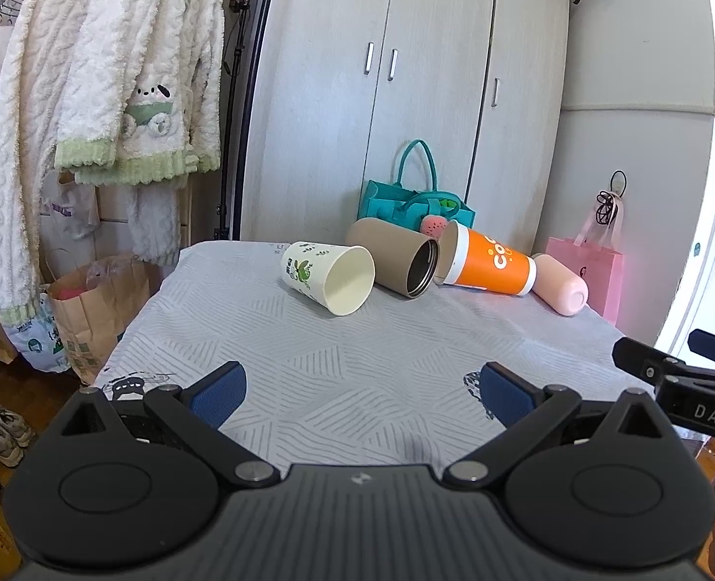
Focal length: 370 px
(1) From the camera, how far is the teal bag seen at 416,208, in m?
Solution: Approximately 0.883 m
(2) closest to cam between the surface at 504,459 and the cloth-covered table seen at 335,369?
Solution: The surface at 504,459
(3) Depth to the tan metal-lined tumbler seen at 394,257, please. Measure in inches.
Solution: Approximately 15.9 in
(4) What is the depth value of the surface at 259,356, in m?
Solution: Approximately 0.273 m
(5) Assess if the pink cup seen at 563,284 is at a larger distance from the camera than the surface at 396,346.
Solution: Yes
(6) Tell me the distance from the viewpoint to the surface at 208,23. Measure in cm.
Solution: Approximately 65.1 cm
